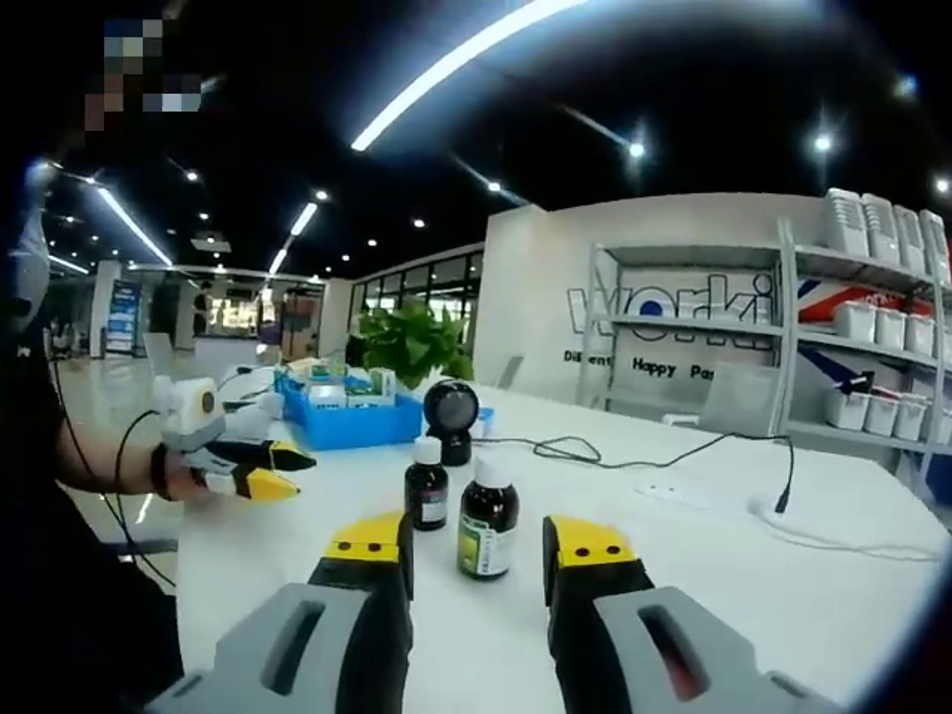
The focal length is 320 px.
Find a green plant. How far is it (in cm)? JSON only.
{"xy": [411, 342], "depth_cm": 81.3}
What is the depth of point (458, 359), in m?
0.942
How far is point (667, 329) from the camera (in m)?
2.333
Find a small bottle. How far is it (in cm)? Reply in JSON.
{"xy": [424, 482], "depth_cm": 29.7}
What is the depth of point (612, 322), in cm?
259.0
